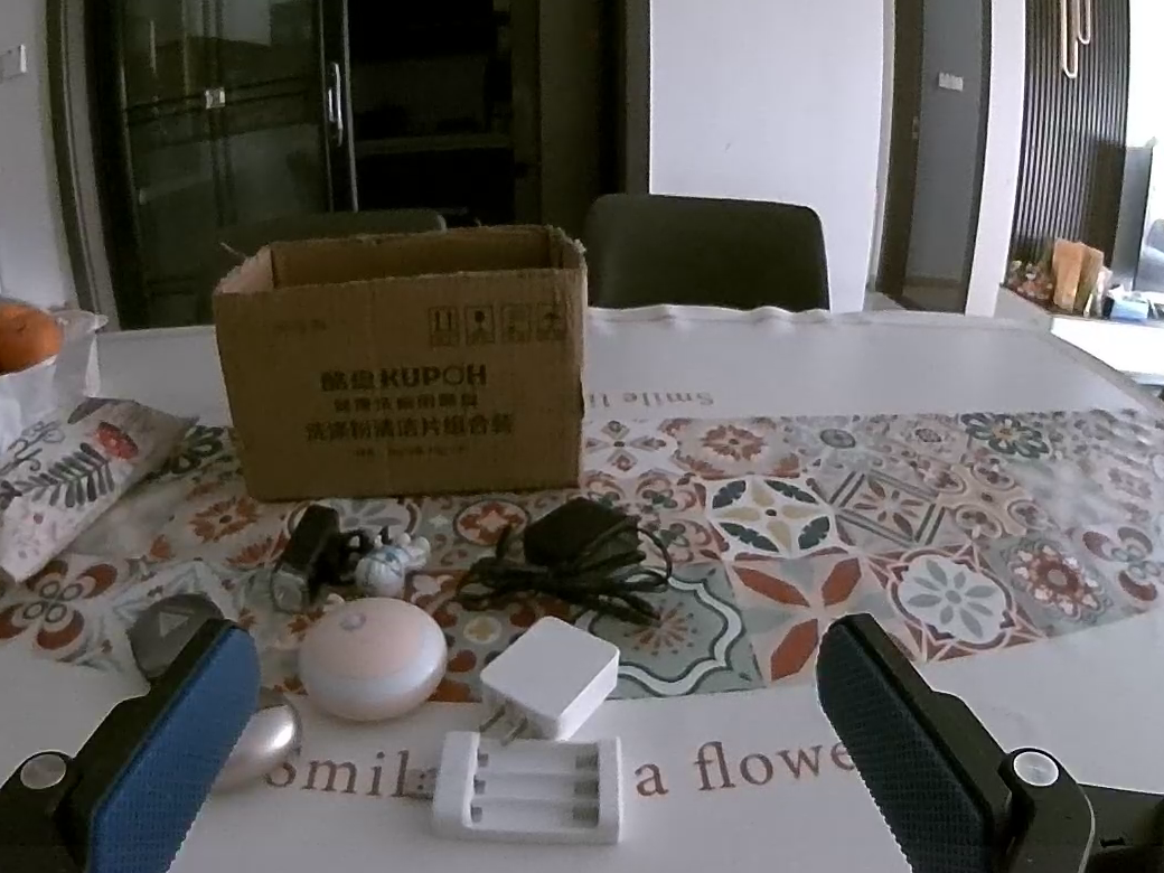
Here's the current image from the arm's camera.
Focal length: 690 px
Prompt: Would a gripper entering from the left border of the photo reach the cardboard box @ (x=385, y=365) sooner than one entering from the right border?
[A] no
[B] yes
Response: B

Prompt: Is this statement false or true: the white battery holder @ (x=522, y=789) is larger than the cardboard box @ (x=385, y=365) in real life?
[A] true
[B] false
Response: B

